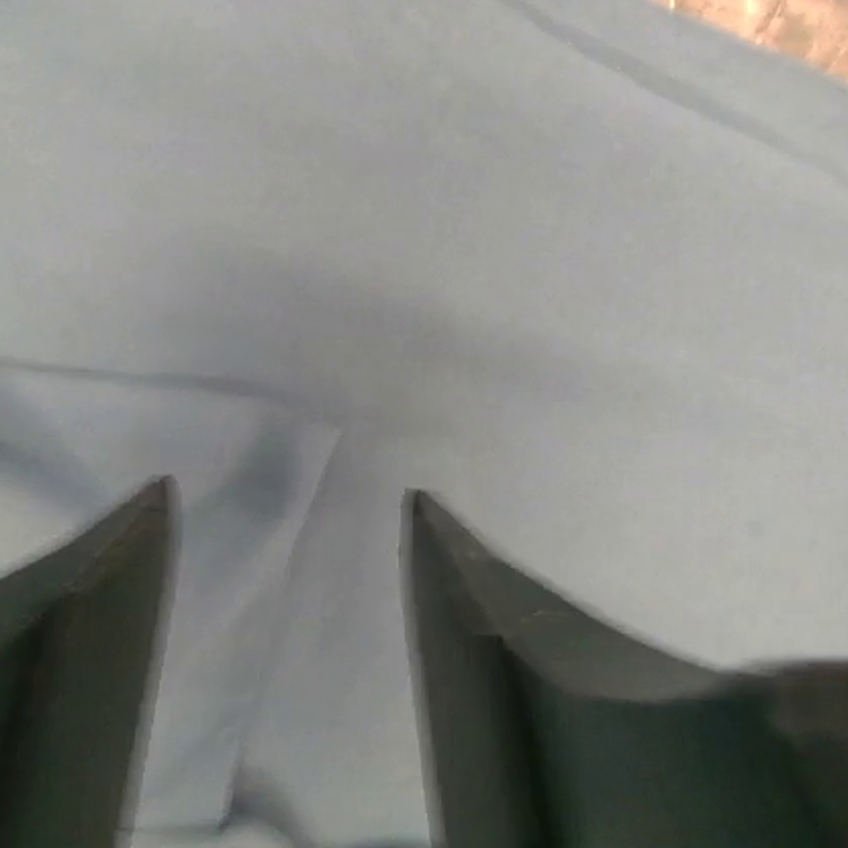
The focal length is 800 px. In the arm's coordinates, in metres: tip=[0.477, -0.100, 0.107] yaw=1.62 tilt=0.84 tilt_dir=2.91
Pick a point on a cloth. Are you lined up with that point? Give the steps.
Cloth: at (311, 215)
Where the gripper would land, going straight down: (215, 445)
Offset right in the picture ≈ 0.027 m
Offset up in the picture ≈ 0.066 m
Picture right, in the arm's axes = (cos(yaw), sin(yaw)) = (cos(1.62), sin(1.62)) = (-0.049, 0.999)
Picture up, in the arm's axes = (-sin(yaw), cos(yaw)) = (-0.999, -0.049)
Move = offset right × picture right + offset up × picture up = 0.027 × (-0.049, 0.999) + 0.066 × (-0.999, -0.049) = (-0.067, 0.024) m
Goal = tip + move = (0.477, -0.100) + (-0.067, 0.024) = (0.410, -0.076) m
Length of the move = √((-0.067)² + 0.024²) = 0.071 m
Lined up (within 0.02 m)? 0.071 ≥ 0.02, so no
